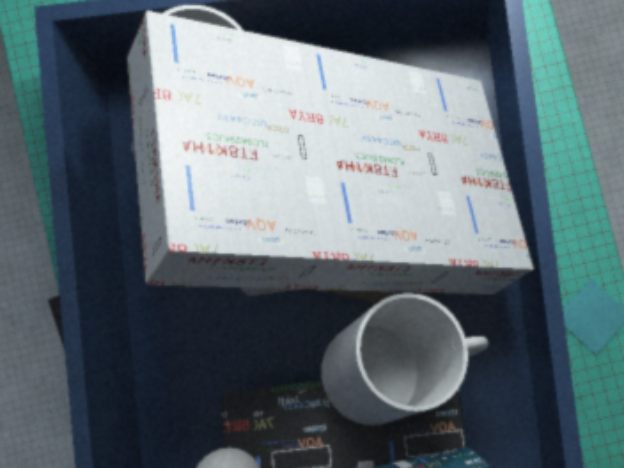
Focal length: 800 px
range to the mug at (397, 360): 679 mm
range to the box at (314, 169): 575 mm
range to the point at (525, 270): 627 mm
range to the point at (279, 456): 677 mm
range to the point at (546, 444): 682 mm
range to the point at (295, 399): 691 mm
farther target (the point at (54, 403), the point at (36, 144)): the point at (54, 403)
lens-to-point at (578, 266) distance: 737 mm
